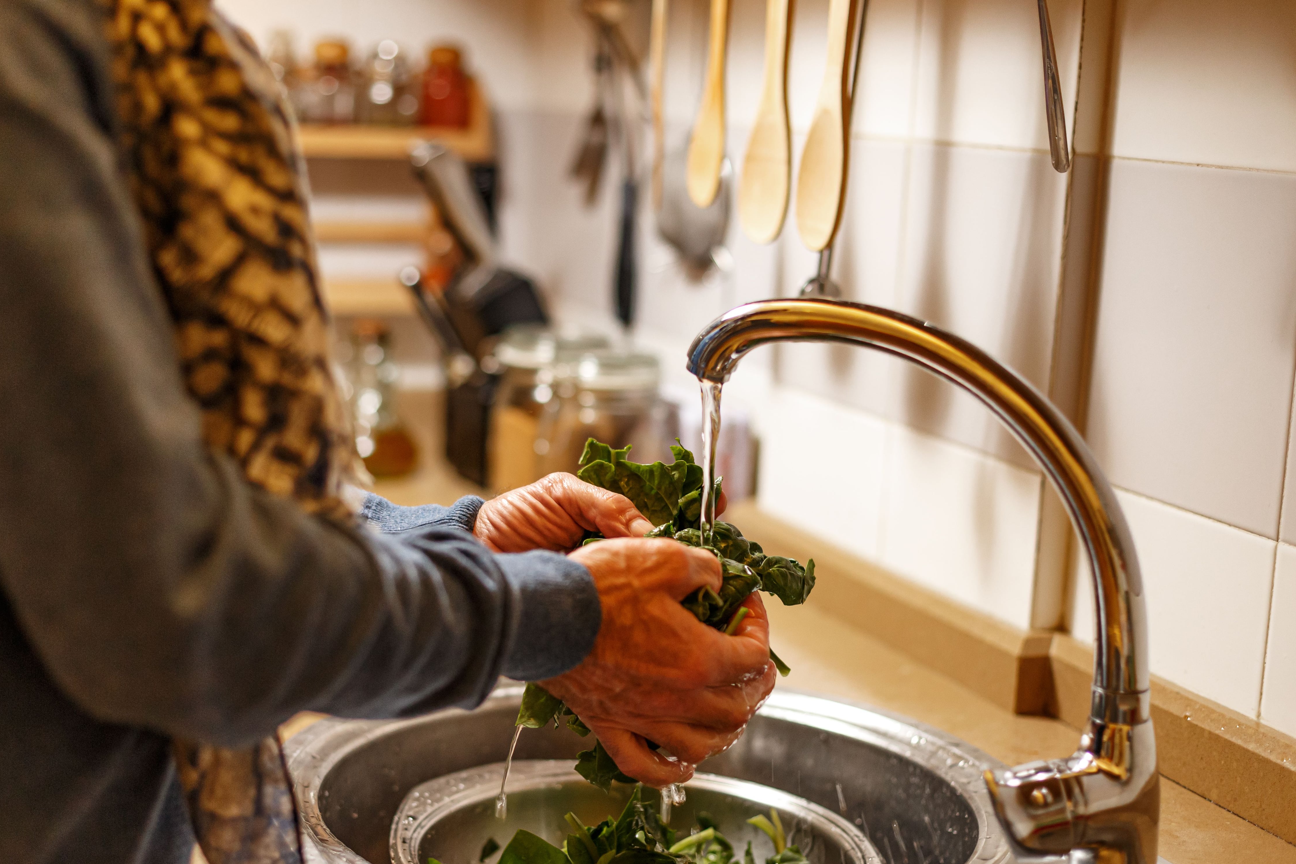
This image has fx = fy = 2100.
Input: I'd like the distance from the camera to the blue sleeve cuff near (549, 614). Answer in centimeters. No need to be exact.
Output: Close to 114 centimeters.
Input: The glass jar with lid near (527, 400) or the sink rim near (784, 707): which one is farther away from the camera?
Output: I'd go with the glass jar with lid.
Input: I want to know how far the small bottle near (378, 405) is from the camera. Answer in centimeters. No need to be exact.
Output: About 217 centimeters from the camera.
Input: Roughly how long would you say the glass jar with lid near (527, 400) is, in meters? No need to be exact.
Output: close to 0.16 meters
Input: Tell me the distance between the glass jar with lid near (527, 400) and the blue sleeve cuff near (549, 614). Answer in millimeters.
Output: Estimated: 901 millimeters.
